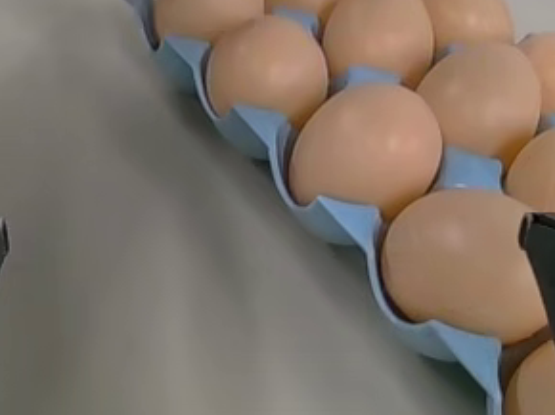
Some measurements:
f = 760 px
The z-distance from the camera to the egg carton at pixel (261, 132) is 0.234 m.
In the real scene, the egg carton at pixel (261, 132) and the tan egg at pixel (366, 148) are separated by 0.034 m, point to point.
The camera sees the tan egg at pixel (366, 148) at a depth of 0.219 m.
